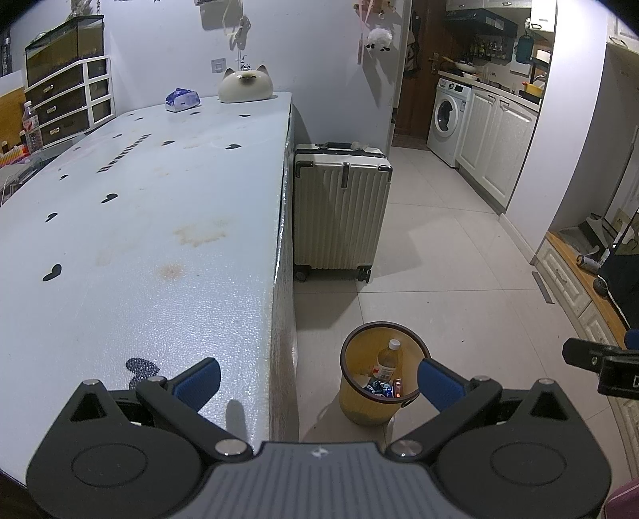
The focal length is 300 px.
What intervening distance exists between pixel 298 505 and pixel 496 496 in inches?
1.50

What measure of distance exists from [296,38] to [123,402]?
116.1 centimetres

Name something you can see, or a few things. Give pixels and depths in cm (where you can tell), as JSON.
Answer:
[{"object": "long pale table", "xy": [159, 223], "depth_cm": 28.7}, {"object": "clear plastic bottle", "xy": [388, 361]}, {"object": "tissue pack", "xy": [183, 100], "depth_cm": 71.4}, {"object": "washing machine", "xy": [447, 116], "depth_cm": 229.3}, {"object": "white suitcase", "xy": [340, 211], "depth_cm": 107.1}, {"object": "yellow waste bin", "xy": [352, 403], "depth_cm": 80.4}]

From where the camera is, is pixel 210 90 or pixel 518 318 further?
pixel 518 318

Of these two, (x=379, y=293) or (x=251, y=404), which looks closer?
(x=251, y=404)

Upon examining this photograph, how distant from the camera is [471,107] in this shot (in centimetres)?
192.0

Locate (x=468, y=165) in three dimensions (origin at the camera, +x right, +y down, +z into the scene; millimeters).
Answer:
(1281, -1086, 2164)

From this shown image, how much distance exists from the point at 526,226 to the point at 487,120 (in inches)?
36.80

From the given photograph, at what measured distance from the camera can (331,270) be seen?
1.358 m

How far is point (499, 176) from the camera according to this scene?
1.775 metres

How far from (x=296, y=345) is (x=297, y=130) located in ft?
2.701

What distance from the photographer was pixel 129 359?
17.1 cm

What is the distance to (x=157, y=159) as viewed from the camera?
430 mm

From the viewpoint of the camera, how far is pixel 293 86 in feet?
2.987

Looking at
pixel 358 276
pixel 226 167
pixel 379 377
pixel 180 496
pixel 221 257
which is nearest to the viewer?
pixel 180 496

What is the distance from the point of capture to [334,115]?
1.006 m

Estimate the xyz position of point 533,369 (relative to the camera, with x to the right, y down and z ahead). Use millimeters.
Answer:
(920, 335, 1003)

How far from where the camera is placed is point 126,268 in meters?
0.234
